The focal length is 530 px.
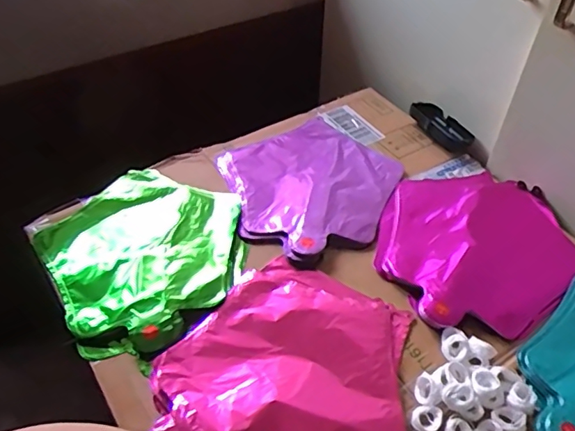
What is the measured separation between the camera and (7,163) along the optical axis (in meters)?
1.110

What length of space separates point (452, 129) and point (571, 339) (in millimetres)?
375

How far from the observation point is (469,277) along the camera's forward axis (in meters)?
0.608

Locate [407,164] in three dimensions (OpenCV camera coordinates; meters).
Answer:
(0.173, -0.074, 0.759)

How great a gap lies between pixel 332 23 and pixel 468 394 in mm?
833

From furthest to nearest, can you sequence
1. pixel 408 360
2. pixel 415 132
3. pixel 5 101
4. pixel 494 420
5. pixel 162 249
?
1. pixel 5 101
2. pixel 415 132
3. pixel 162 249
4. pixel 408 360
5. pixel 494 420

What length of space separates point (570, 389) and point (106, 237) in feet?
1.774

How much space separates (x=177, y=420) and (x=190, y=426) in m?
0.013

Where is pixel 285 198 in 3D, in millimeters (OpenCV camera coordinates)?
(-3, -22, 687)

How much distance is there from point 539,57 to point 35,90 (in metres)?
0.873

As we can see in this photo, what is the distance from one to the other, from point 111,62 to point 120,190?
41.3 centimetres

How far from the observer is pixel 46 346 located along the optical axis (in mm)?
1461

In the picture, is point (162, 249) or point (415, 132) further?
point (415, 132)

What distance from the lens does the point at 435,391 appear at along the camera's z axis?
51.0 cm

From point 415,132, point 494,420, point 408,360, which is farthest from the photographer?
point 415,132

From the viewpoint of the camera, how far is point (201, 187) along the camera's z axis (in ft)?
2.415

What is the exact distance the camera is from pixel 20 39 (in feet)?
3.467

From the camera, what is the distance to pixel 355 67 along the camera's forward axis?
1156 mm

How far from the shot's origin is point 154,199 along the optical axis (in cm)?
69.9

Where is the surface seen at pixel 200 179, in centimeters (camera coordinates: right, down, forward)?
(-12.3, -5.1, 73.7)

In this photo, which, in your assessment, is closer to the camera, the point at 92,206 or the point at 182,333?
the point at 182,333

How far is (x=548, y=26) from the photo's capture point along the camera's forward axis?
59.8cm

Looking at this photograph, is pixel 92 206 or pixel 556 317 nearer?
pixel 556 317
